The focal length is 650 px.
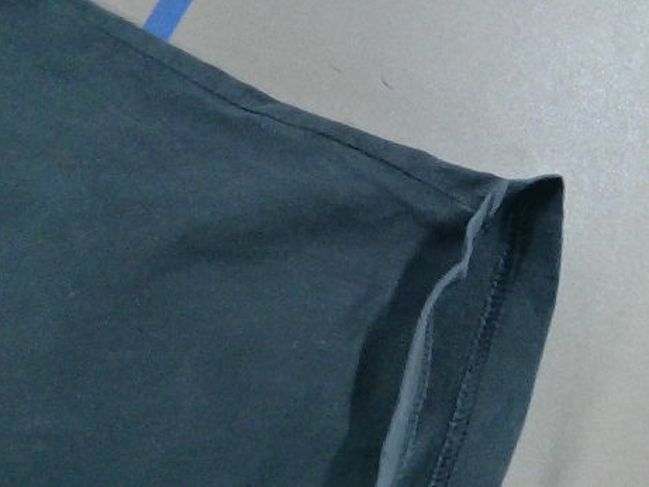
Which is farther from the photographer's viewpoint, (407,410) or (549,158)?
(549,158)

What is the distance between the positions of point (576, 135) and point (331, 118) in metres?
0.089

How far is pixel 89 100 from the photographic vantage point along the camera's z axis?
0.721 feet

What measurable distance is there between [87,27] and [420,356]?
0.505 ft

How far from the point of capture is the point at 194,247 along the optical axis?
0.211 meters

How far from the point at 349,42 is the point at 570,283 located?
0.379ft

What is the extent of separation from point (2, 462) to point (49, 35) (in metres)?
0.136

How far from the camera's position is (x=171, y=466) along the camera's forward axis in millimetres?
203

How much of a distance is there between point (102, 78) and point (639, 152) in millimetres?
190

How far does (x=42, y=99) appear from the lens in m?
0.219

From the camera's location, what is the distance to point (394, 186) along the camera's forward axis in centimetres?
21.5

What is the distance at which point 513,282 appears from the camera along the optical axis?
0.207m

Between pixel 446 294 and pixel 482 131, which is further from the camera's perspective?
pixel 482 131

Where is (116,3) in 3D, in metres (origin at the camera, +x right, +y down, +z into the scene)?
(-0.072, -0.083, 0.229)

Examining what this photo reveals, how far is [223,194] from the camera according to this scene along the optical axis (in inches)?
8.45

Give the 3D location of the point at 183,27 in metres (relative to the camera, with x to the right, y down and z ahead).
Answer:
(-0.049, -0.075, 0.229)

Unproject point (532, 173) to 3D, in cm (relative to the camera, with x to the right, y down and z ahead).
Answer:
(7.4, -2.5, 22.8)

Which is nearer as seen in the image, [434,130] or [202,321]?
[202,321]

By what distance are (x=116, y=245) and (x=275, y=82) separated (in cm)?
7.7

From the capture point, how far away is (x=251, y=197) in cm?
21.4

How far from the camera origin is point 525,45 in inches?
9.20
